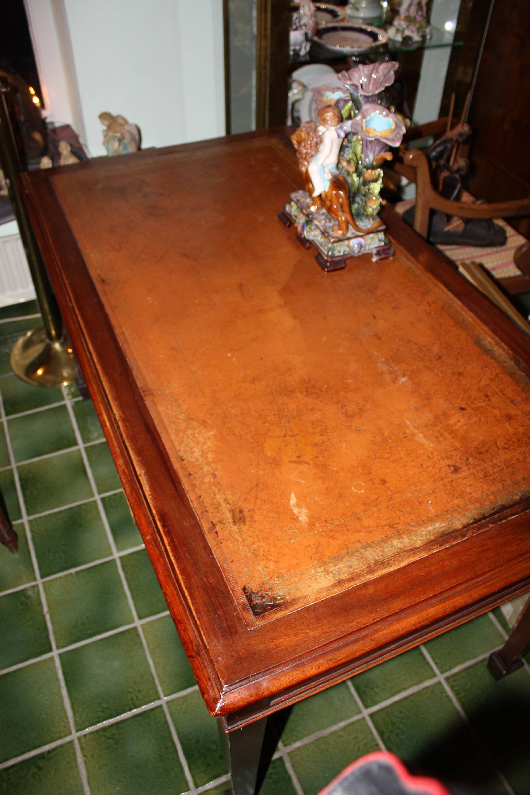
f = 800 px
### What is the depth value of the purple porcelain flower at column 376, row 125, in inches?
63.3 inches

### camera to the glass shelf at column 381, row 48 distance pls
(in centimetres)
239.2 centimetres

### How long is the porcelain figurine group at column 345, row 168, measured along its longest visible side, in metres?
0.437 metres

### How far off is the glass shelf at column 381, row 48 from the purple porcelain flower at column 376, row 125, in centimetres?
93.8 centimetres

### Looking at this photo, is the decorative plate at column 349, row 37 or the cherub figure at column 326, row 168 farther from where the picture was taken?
The decorative plate

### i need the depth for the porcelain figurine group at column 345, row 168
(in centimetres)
170.1 centimetres

